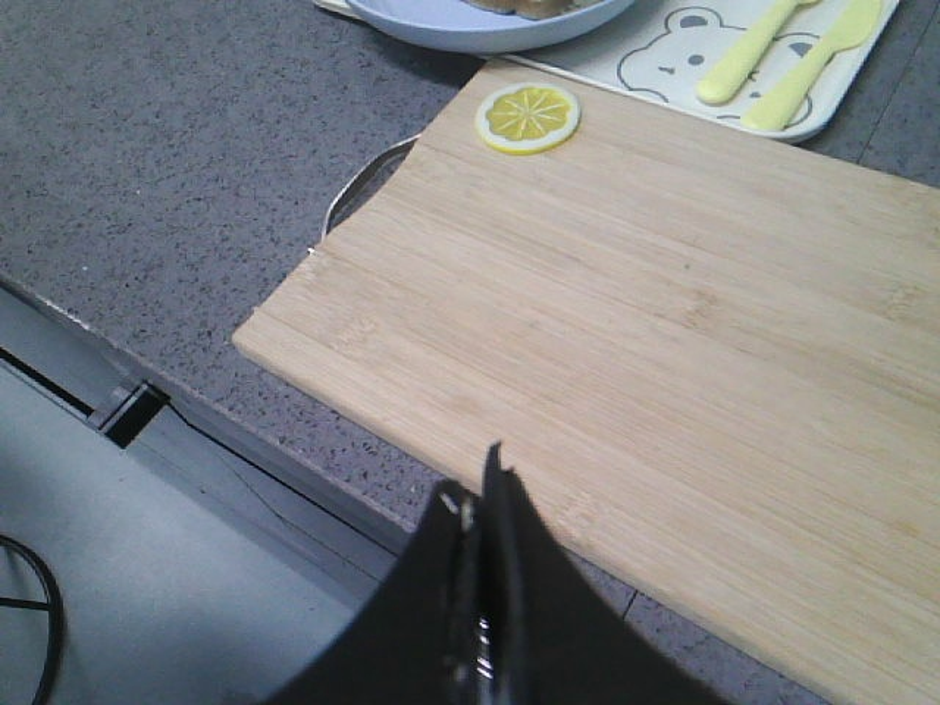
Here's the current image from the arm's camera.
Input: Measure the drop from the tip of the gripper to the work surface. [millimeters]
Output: 178 mm.
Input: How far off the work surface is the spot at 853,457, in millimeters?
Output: 18 mm.
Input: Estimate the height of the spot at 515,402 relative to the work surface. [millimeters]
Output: 16 mm.
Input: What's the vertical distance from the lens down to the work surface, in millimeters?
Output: 292 mm.
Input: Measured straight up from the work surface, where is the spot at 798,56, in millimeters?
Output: 0 mm.
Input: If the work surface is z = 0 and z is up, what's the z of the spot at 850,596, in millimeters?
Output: 17 mm.
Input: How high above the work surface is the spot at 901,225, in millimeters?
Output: 18 mm.
